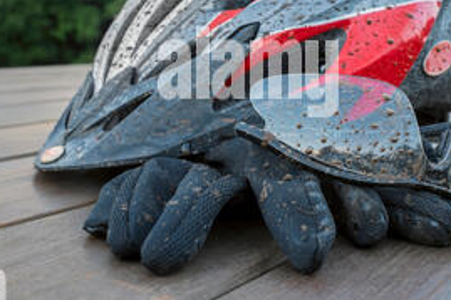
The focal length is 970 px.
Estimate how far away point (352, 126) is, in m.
0.53
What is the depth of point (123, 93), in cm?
62.2
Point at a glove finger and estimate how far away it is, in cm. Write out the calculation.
Position in the image: (188, 218)
Edge pixels: (151, 270), (220, 175)
Span in pixels = sqrt((220 - 151)**2 + (270 - 175)**2) = 117 px
Physical span ~ 5.9 cm
Depth = focal length * physical span / span in pixels = 970 * 5.9 / 117 = 48.9 cm
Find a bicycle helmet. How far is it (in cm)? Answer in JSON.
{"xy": [267, 19], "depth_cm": 61.0}
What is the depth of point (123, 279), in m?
0.48
